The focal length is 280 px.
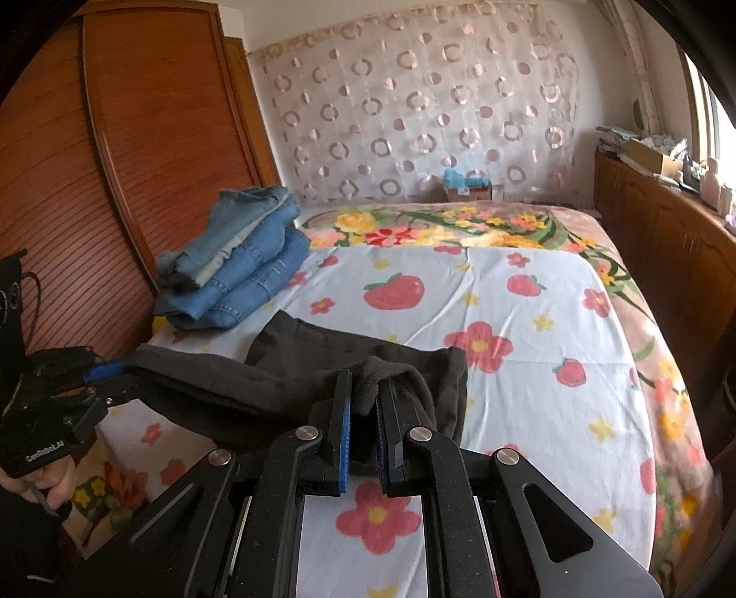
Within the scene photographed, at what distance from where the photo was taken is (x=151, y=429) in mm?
239

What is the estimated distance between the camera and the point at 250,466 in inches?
2.58

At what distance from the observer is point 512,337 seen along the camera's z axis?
25.3 cm

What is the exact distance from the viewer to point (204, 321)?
0.337 metres

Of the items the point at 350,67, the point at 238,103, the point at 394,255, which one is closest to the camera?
the point at 394,255

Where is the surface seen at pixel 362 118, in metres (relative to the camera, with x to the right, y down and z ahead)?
(0.015, -1.300, 1.673)

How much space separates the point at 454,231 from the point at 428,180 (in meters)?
0.980

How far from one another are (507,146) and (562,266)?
5.531 ft

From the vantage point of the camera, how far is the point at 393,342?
28.1cm

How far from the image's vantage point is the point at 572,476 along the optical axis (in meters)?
0.131

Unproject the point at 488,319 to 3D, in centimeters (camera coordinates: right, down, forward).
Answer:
(13.7, 1.5, 28.1)

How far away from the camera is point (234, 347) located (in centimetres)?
33.4

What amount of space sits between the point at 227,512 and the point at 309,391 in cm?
7.7

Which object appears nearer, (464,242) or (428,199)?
(464,242)

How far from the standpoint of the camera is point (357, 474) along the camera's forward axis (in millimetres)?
181

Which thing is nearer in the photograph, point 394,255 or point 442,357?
point 442,357

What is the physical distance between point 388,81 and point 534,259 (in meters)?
1.800

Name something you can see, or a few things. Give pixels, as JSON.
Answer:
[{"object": "pants", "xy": [322, 363]}, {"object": "wooden wardrobe", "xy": [92, 184]}]
